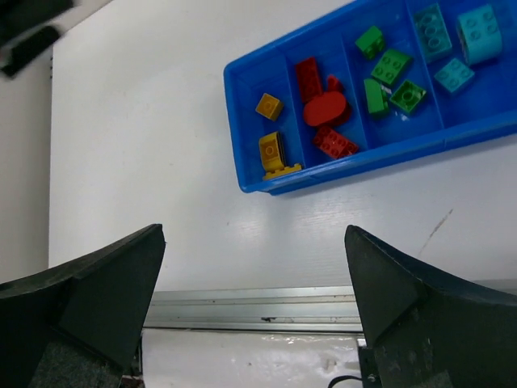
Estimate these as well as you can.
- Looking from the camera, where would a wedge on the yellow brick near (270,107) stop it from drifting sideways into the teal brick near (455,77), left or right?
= right
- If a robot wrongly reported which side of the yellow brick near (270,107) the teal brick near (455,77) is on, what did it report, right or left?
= left
